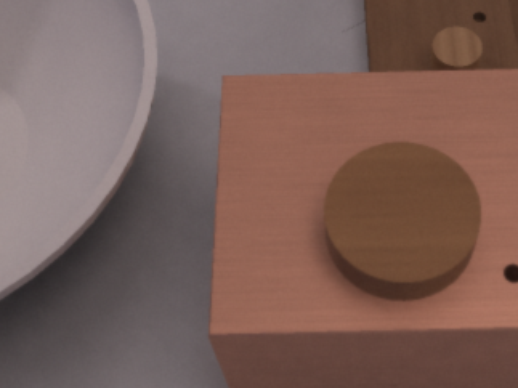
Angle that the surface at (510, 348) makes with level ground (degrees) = 90
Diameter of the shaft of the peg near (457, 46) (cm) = 1.8
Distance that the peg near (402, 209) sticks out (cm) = 1.2
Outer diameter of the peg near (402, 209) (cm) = 3.9
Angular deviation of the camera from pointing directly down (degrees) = 29
